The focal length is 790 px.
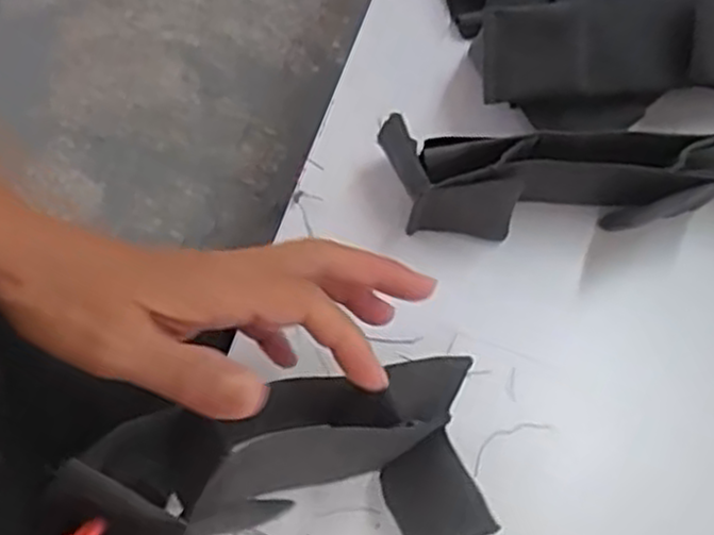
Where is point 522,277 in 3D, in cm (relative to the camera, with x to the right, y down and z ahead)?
(8.2, 0.5, 40.5)

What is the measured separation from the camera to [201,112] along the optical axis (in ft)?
4.733

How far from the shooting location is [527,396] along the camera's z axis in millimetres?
381

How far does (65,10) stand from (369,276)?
1487 mm

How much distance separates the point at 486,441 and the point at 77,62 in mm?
1381

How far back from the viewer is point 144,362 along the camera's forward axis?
0.244 metres

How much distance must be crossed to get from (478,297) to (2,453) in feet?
0.769

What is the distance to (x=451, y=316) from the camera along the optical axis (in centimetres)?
39.3

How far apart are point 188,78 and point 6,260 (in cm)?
124.8

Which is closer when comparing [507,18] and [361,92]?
[507,18]

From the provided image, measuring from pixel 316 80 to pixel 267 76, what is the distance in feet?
0.296

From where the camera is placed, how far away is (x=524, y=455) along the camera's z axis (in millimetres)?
369

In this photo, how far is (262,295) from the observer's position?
0.896 feet

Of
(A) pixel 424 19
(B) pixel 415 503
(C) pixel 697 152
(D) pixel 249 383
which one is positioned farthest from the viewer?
(A) pixel 424 19

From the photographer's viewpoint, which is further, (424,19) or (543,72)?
(424,19)

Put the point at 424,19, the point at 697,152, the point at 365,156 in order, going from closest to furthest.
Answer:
the point at 697,152
the point at 365,156
the point at 424,19

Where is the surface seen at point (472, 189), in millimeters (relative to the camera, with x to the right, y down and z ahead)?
(53, -36, 379)

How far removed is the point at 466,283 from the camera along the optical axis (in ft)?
1.315

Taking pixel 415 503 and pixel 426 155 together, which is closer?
pixel 415 503

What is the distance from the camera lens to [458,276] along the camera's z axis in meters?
0.403

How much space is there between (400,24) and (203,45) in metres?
1.096

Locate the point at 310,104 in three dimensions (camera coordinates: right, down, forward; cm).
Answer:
(-8.3, -28.0, 138.6)

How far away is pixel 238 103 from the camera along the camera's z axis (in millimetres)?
1423
